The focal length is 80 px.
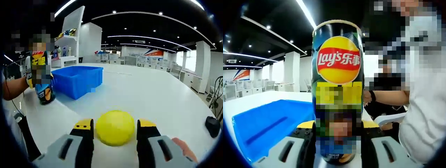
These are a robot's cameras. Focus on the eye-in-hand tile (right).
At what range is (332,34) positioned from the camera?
0.064 metres

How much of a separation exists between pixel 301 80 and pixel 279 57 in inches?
95.44

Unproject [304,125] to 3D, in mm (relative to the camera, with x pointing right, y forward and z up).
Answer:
(-41, 85, -54)

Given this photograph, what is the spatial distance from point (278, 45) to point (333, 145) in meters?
4.585

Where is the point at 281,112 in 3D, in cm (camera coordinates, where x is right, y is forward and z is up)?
(-19.9, 21.6, -10.2)

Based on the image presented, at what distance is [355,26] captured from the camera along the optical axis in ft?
0.227

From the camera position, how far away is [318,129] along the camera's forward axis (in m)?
0.072

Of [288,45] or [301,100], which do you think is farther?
[288,45]

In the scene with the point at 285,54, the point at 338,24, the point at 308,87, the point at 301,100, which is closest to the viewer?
the point at 338,24

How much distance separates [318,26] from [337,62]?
5.6 centimetres

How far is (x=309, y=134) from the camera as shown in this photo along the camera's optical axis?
6.5 cm

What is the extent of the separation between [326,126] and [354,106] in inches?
1.40

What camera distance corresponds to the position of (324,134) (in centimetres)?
6.9

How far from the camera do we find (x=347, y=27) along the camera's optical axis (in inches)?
2.50

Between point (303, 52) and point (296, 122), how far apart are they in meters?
4.972

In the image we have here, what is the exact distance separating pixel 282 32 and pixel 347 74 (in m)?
3.557

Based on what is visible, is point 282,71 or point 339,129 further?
point 282,71

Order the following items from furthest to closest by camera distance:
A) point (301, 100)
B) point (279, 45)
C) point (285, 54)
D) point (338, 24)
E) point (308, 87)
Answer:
point (285, 54)
point (279, 45)
point (308, 87)
point (301, 100)
point (338, 24)

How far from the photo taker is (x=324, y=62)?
6.7 cm

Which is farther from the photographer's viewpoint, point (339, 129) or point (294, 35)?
point (294, 35)

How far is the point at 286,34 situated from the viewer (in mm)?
2269

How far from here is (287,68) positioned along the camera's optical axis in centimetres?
358.0

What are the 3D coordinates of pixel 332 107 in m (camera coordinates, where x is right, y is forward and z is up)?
(-0.002, 0.070, -0.023)
